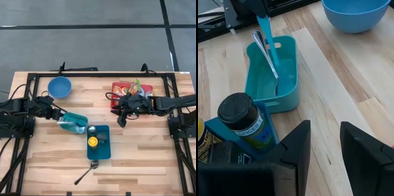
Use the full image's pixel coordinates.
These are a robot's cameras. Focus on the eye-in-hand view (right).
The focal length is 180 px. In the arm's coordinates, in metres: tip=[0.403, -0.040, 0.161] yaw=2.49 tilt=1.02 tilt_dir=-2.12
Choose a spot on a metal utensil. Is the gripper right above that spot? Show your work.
Metal utensil: at (270, 59)
Going straight down, the gripper lands at: (337, 187)
Error right in the image: about -0.113 m
Error up in the image: about 0.228 m
Image right, in the arm's axes = (cos(yaw), sin(yaw)) = (cos(2.49), sin(2.49)) = (-0.795, 0.606)
Image up, in the arm's axes = (-sin(yaw), cos(yaw)) = (-0.606, -0.795)
Move = error right * image right + error up * image up = -0.113 * (-0.795, 0.606) + 0.228 * (-0.606, -0.795) = (-0.048, -0.250) m
Goal = tip + move = (0.403, -0.040) + (-0.048, -0.250) = (0.355, -0.290) m
Distance to move = sqrt((-0.048)^2 + (-0.250)^2) = 0.255 m
Lined up (within 0.02 m)? 0.255 >= 0.02, so no
